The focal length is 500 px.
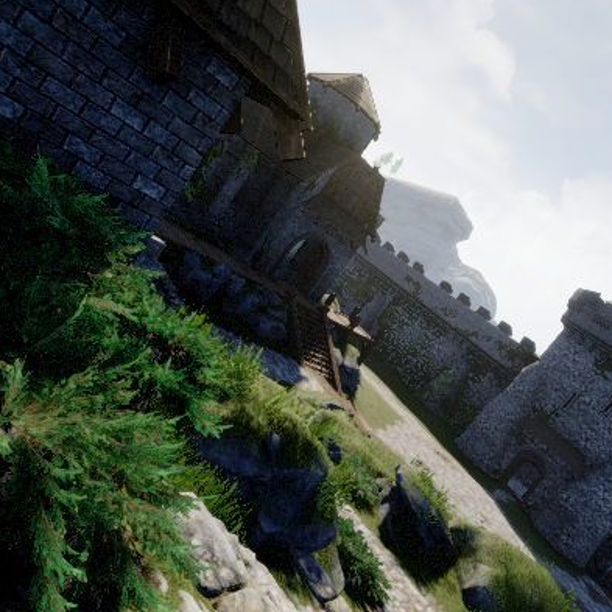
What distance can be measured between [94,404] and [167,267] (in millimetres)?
19856

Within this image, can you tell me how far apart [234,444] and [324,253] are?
995 inches

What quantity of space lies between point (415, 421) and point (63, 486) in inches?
1579

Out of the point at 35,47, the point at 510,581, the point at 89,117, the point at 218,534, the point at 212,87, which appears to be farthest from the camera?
the point at 510,581

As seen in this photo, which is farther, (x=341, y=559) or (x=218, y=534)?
(x=341, y=559)

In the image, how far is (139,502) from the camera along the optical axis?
2859mm

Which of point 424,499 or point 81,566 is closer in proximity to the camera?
point 81,566

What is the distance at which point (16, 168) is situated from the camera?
4038 mm

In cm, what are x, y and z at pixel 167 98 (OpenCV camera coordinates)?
(-147, -220, 522)

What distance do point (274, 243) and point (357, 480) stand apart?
53.4 ft

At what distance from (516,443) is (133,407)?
42.5 meters

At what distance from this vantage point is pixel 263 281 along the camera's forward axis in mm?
28362

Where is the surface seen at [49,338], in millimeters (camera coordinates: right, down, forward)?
(-1501, 188, 2932)

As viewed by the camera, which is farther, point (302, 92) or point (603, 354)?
point (603, 354)

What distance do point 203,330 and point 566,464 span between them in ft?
130

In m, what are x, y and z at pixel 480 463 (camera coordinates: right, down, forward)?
(14.47, 12.99, 41.66)

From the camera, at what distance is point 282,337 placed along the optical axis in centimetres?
2689

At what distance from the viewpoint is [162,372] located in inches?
174

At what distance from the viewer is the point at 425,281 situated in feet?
181

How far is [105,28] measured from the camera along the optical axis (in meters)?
4.62

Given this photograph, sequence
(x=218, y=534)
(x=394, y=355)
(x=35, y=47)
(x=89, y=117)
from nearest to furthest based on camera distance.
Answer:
(x=218, y=534), (x=35, y=47), (x=89, y=117), (x=394, y=355)

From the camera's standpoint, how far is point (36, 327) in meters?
2.95

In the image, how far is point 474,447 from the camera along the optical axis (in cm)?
4219
